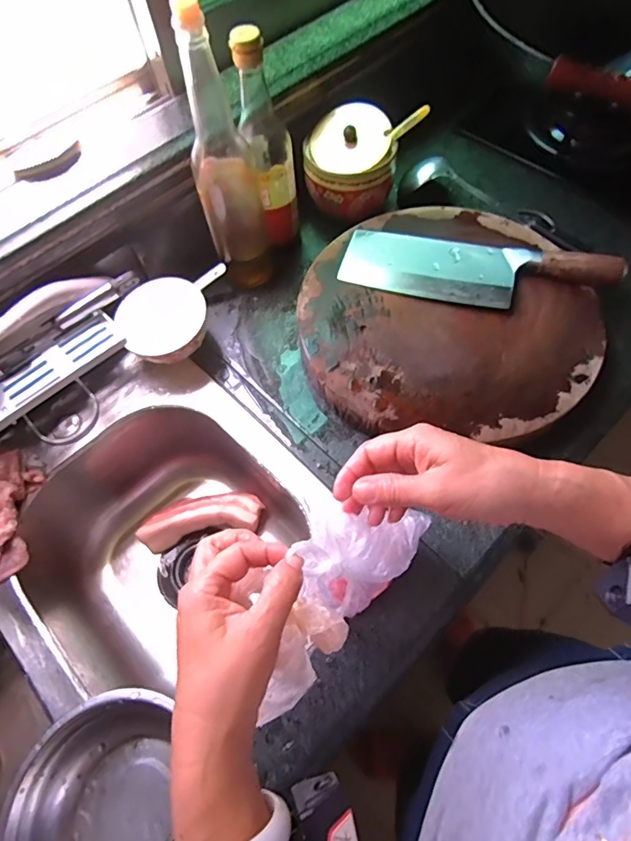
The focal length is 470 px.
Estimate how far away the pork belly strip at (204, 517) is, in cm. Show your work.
Opposite edges: (135, 535), (264, 507)
True size ≈ 17.7 cm
Size in pixels = √((264 - 135)² + (535 - 507)²) = 132 px
Distance from the camera = focal length × true size / size in pixels = 470 × 17.7 / 132 = 63.0 cm
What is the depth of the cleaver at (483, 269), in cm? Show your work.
Opposite edges: (345, 252), (621, 280)
True size ≈ 32.8 cm
Size in pixels = √((621 - 345)² + (280 - 252)²) = 277 px
Distance from the camera = focal length × true size / size in pixels = 470 × 32.8 / 277 = 55.7 cm
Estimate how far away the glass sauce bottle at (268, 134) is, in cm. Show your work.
Opposite edges: (235, 26), (295, 239)
True size ≈ 25.9 cm
Size in pixels = √((295 - 235)² + (239 - 26)²) = 221 px
Distance from the camera = focal length × true size / size in pixels = 470 × 25.9 / 221 = 55.1 cm
